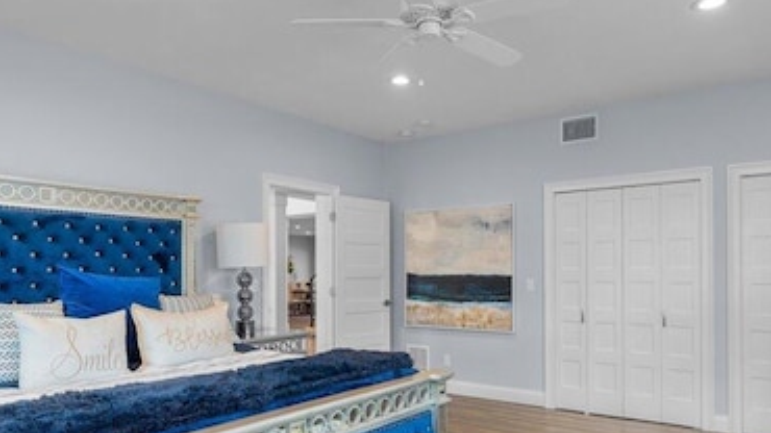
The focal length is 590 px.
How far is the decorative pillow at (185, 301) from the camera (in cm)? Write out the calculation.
Edge pixels: (158, 300), (219, 299)
Actual size ≈ 37.9 cm
Apparent size = √((219 − 158)² + (300 − 299)²) = 61 px
Distance from the camera = focal length × actual size / apparent size = 590 × 37.9 / 61 = 366.6 cm
